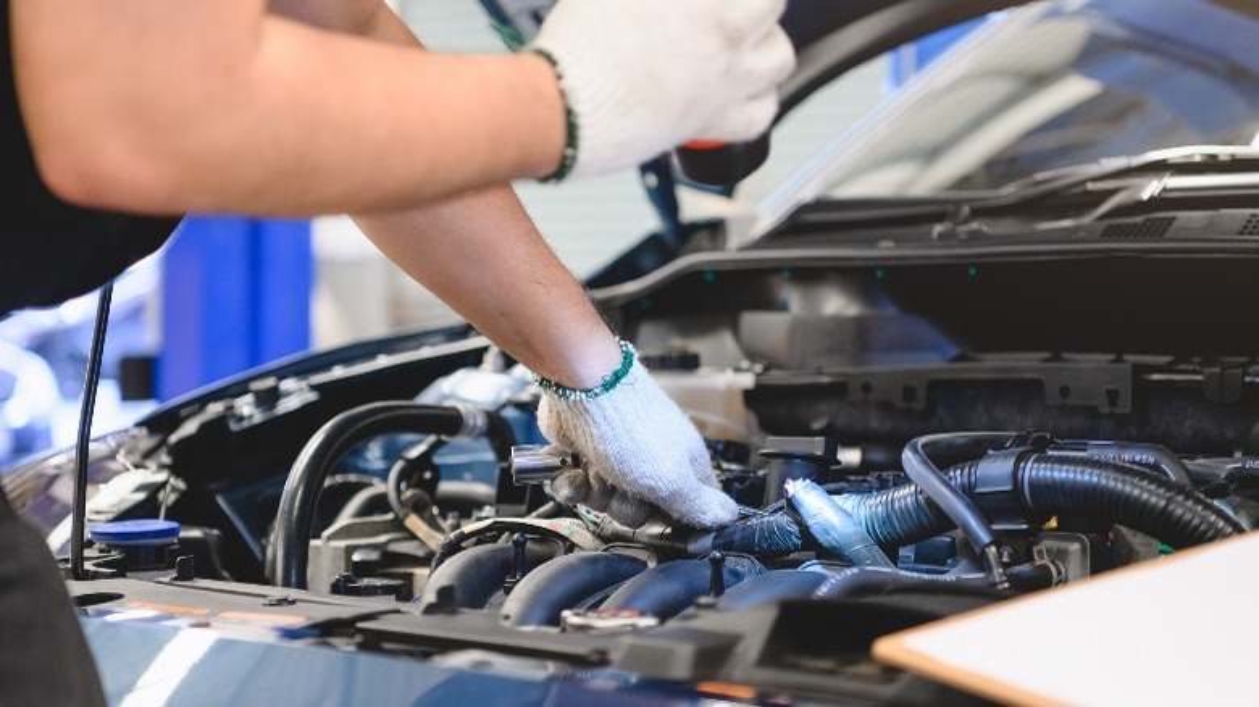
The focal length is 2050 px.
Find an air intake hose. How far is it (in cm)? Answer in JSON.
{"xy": [1035, 501], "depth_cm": 143.2}
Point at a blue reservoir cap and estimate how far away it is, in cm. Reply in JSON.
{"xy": [136, 531], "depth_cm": 152.9}
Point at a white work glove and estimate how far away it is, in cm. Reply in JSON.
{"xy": [635, 455], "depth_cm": 153.5}
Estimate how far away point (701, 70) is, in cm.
113.2
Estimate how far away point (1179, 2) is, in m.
1.865
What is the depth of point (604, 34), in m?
1.120
